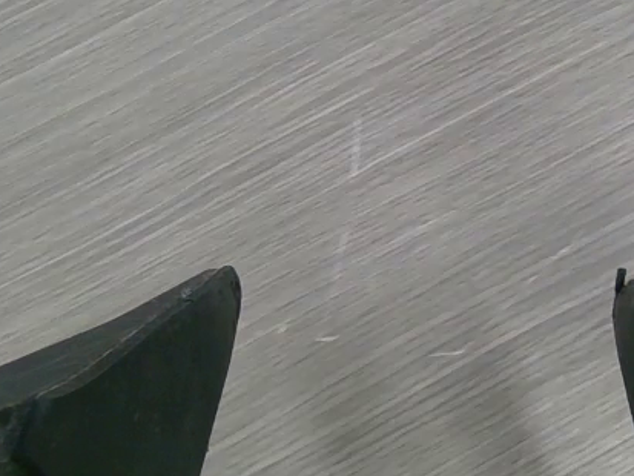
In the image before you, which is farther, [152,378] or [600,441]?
[600,441]

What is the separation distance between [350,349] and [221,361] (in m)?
0.115

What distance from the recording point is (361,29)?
0.302m

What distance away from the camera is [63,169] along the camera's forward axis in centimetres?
31.9

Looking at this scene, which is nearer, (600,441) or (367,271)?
(600,441)

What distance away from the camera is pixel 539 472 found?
0.753ft

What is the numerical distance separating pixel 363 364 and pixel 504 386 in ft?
0.179

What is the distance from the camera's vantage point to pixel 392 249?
0.879ft

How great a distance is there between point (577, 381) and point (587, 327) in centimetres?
2.0

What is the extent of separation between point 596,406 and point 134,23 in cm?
27.0

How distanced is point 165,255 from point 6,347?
0.074 metres

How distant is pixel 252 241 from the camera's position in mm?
285

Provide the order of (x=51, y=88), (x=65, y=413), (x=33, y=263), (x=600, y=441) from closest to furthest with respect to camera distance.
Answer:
1. (x=65, y=413)
2. (x=600, y=441)
3. (x=33, y=263)
4. (x=51, y=88)

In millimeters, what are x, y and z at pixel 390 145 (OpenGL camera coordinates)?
(32, 40, -281)

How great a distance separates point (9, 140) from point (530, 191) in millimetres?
237

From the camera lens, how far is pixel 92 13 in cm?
34.2

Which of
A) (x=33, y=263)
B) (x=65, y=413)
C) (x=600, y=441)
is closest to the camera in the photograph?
(x=65, y=413)

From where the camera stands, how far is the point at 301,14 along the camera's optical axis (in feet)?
1.024

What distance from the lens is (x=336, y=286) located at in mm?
270

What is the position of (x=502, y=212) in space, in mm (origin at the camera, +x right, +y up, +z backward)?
(75, 10, -260)

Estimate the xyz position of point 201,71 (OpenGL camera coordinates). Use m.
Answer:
(-0.051, 0.076, -0.316)

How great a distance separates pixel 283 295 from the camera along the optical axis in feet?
0.900
